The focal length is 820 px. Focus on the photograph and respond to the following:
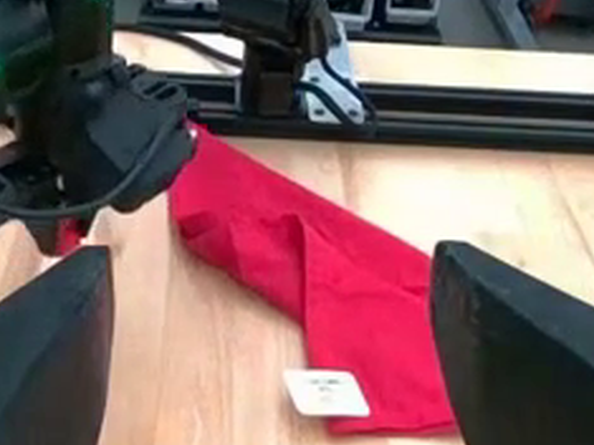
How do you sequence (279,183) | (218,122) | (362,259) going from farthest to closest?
(218,122), (279,183), (362,259)

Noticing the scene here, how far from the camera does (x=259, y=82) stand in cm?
70.9

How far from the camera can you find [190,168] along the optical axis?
0.671 m

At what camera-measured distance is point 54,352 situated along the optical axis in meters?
0.075

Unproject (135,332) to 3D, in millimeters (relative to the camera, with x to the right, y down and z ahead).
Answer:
(-111, 74, 554)

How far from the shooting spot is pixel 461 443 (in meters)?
0.524

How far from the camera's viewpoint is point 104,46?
42.5 centimetres

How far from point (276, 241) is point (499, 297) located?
51.3cm

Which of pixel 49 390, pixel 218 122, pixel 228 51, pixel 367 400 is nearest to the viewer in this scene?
pixel 49 390

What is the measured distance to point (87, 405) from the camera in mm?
89

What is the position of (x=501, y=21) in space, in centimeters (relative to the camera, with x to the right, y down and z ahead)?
(66.4, -66.5, 273.2)

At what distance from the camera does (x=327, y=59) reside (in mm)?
765

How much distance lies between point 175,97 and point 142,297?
148 millimetres

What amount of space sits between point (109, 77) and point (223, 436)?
22.5cm

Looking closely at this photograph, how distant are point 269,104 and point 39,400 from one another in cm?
66.2

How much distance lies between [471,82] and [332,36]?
16.9 cm

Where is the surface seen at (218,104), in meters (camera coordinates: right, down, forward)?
(-0.073, -0.108, 0.741)

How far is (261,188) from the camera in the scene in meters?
0.662

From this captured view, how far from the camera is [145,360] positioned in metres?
0.537

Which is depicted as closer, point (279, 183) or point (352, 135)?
point (279, 183)

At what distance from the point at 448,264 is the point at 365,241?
52.9 cm

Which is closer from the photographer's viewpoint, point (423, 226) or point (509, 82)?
point (423, 226)
